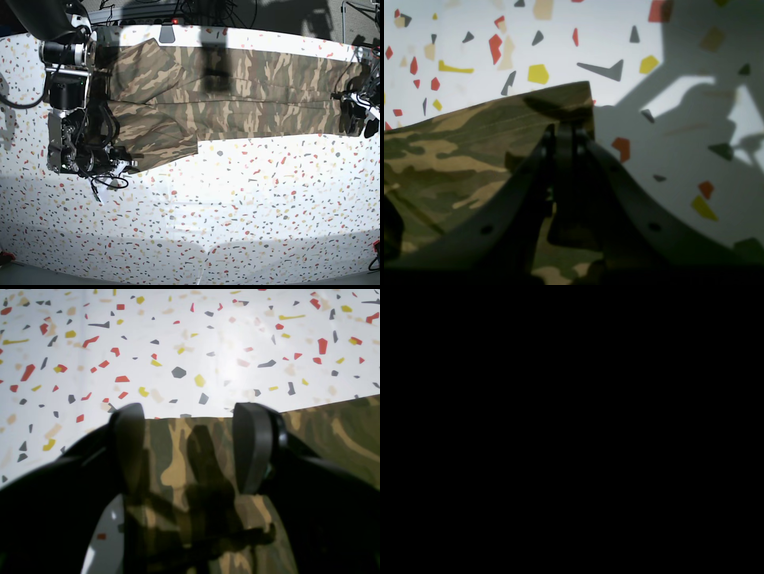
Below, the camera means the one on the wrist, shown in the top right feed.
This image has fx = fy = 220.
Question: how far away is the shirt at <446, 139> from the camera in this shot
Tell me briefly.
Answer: Its depth is about 14.6 centimeters.

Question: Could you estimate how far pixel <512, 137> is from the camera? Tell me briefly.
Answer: Close to 13.0 centimeters.

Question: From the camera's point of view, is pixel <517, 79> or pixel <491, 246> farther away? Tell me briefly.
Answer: I think pixel <517, 79>.

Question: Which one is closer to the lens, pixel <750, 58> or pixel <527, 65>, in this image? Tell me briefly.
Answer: Pixel <750, 58> is closer.

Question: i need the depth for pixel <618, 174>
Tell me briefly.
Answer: I'd estimate 7.7 centimeters.

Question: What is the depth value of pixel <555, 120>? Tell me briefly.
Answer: It's about 12.0 centimeters away.

